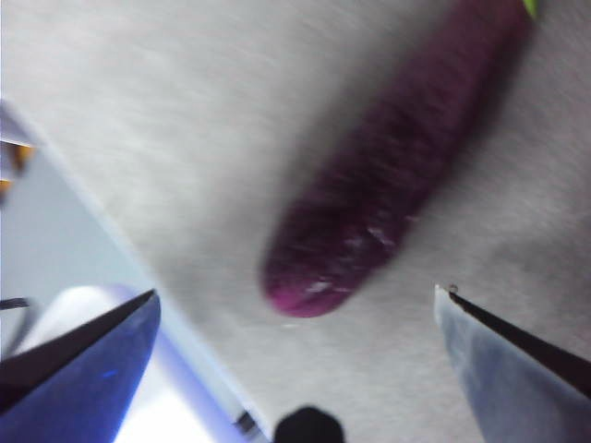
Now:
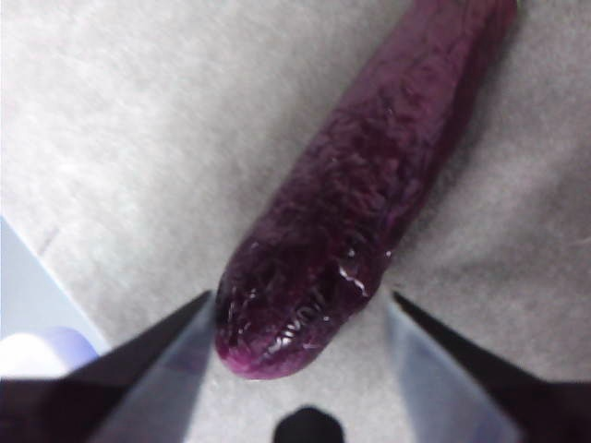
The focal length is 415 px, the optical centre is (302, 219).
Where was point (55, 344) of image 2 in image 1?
[113, 295]
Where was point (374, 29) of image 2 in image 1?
[409, 35]
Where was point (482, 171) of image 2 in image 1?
[494, 156]
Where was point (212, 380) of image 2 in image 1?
[252, 325]
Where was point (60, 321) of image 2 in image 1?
[119, 275]
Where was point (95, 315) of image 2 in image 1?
[153, 268]
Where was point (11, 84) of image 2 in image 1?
[89, 69]
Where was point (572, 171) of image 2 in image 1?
[569, 158]
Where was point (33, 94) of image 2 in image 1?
[109, 79]
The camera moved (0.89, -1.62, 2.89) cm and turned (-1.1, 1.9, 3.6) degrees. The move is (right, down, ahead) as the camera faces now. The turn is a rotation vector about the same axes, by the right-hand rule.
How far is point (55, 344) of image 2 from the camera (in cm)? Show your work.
In image 1: (113, 295)
Lens distortion: small
Without the rotation = (113, 295) rotated by (1.1, -1.9, -3.6) degrees = (102, 300)
Shift in x = 102 - 55 = 47 px
Pixels from centre = 102 - 302 = -200 px
Depth = (focal length * move right - pixels from centre * move ahead) / shift = (415 * 0.89 - (-200) * 2.89) / 47 = (369.35 - (-578)) / 47 = 947.35 / 47 = 20.2 cm
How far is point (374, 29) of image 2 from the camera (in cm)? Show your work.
In image 1: (409, 35)
Lens distortion: small
Without the rotation = (409, 35) rotated by (1.1, -1.9, -3.6) degrees = (383, 21)
Shift in x = 383 - 374 = 9 px, too small to triangulate
Depth ~ 14.8 cm
